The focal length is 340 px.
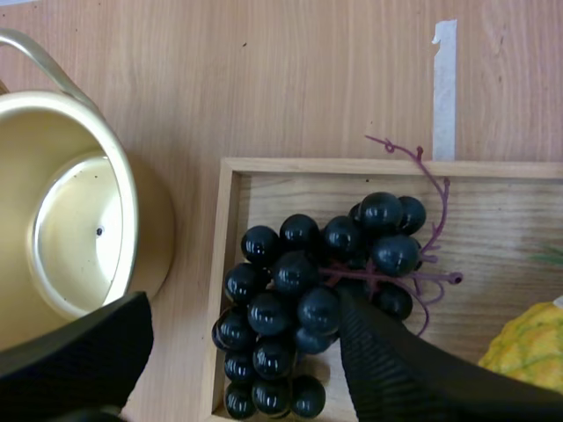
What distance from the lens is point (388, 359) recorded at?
7.4 centimetres

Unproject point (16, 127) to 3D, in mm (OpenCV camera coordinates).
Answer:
(-169, -55, 214)

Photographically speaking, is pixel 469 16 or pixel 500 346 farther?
pixel 469 16

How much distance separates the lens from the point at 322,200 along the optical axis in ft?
0.677

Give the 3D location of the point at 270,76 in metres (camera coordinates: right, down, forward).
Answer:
(-0.009, -0.094, 0.233)

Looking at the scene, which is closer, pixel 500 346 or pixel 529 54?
pixel 500 346

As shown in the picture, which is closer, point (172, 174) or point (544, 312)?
point (544, 312)

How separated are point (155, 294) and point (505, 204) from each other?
0.222 m

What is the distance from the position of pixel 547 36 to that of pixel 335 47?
0.118m

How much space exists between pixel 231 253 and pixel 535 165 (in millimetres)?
170

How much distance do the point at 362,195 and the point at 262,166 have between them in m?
0.062

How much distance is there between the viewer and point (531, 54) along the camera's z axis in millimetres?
190

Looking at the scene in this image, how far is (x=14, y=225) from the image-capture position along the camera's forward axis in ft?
0.839

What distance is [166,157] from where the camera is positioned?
0.819ft

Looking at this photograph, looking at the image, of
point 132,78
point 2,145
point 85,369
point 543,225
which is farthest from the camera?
point 132,78

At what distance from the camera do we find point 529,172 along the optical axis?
16.5 cm

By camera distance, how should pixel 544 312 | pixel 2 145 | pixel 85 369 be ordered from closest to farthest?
1. pixel 85 369
2. pixel 544 312
3. pixel 2 145

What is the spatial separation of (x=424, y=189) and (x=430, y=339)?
83 mm

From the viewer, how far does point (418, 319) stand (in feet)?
0.612

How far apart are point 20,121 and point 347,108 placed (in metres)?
0.205

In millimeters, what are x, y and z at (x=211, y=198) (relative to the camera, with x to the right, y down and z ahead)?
(-50, -11, 237)

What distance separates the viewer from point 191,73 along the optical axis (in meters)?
0.250

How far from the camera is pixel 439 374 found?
6.2 cm
